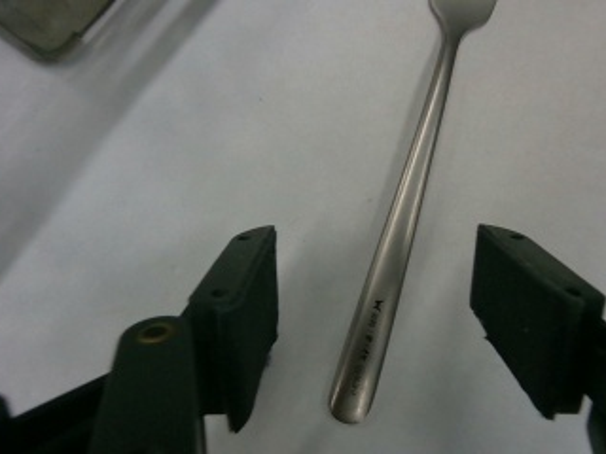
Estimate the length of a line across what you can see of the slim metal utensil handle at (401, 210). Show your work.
Actual span ≈ 12.8 cm
Edge pixels: (345, 420), (448, 36)
Apparent span = √((448 − 345)² + (420 − 36)²) = 398 px
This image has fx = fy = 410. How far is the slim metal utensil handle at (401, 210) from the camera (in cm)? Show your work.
Depth = focal length × actual span ÷ apparent span = 410 × 12.8 ÷ 398 = 13.2 cm
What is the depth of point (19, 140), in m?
0.124
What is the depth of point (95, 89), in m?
0.128
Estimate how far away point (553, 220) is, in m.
0.135
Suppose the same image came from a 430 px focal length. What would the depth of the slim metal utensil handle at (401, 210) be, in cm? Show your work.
Depth = focal length × actual span ÷ apparent span = 430 × 12.8 ÷ 398 = 13.8 cm
